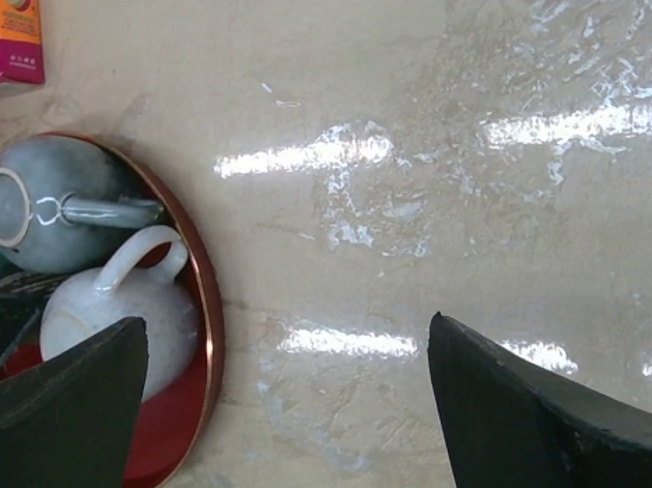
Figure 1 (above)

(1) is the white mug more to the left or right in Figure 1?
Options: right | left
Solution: left
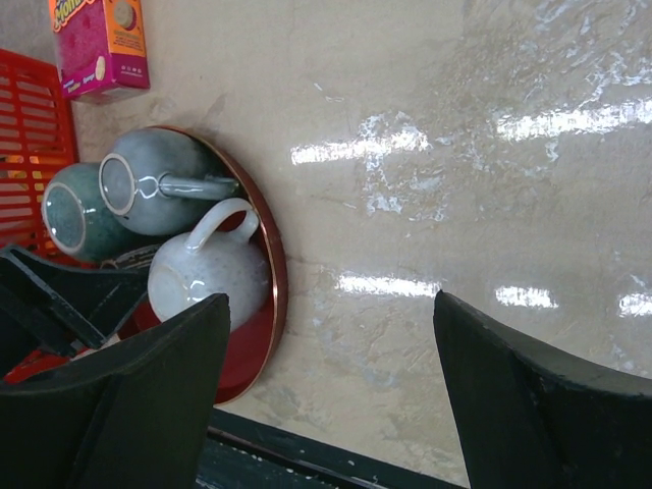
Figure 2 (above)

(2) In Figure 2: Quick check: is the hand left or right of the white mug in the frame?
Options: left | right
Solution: right
